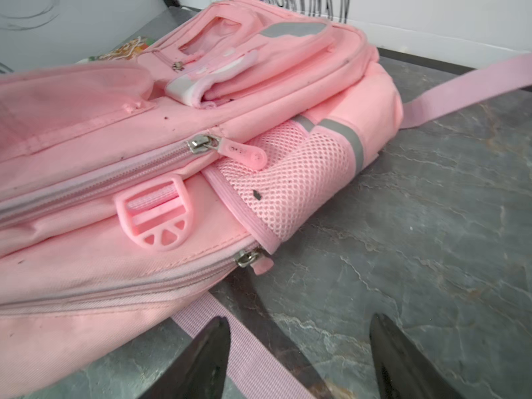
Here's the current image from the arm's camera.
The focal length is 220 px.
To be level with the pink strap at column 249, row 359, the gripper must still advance 1 inch.
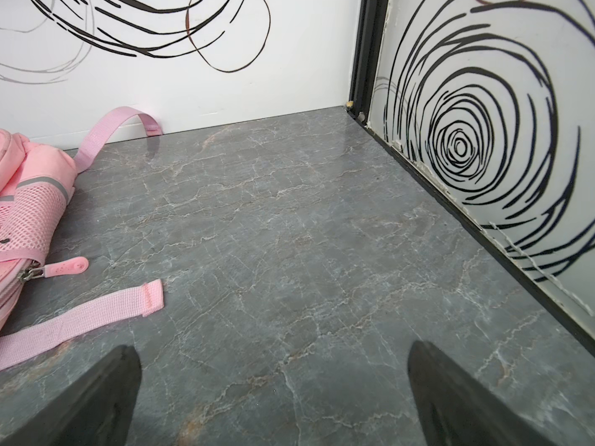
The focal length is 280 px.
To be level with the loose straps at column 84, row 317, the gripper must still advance 4 inches.
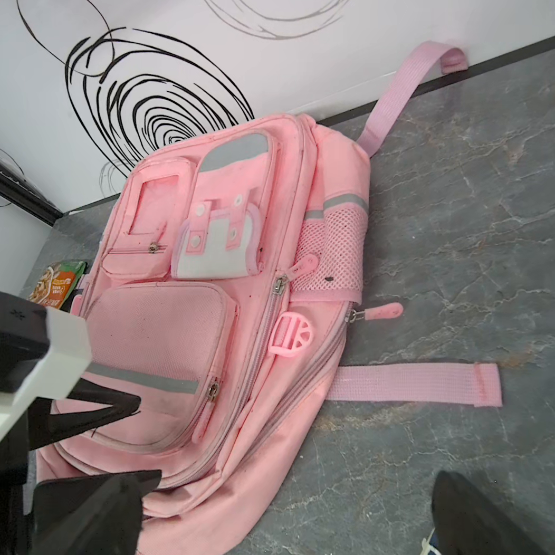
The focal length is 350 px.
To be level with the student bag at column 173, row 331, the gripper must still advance 8 inches.
